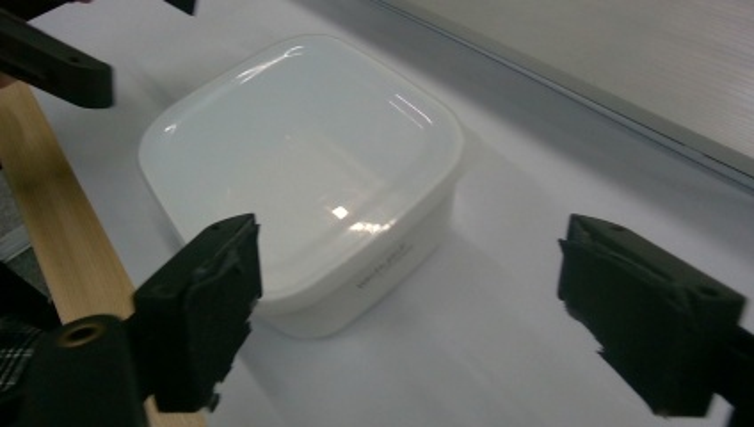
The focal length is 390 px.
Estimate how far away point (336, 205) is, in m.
0.139
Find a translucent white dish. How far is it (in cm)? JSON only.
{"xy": [310, 143], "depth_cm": 15.5}
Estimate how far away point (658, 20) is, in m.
0.241
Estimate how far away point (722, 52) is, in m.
0.219
